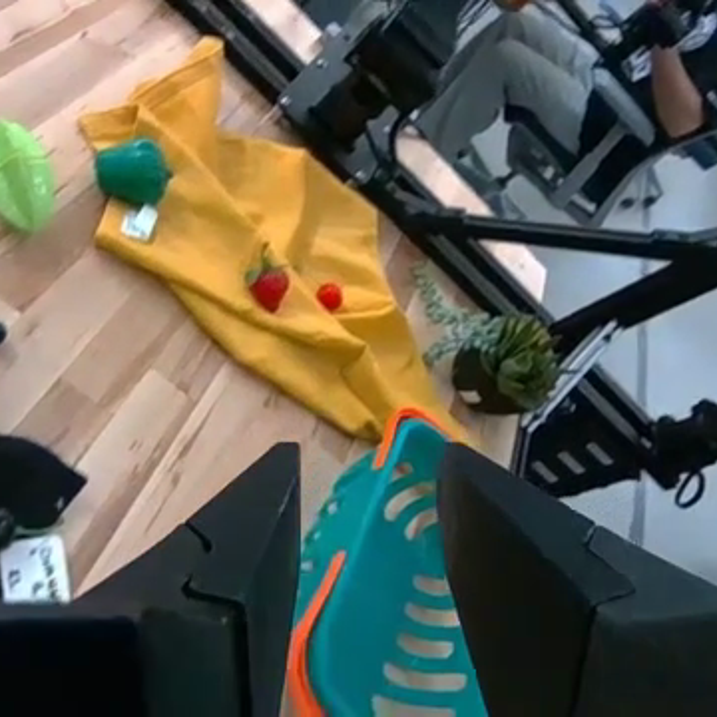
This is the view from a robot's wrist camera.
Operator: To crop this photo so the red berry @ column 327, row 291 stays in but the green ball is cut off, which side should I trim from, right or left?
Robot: Left
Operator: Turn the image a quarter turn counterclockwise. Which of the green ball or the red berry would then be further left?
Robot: The green ball
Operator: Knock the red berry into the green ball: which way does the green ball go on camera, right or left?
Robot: Left
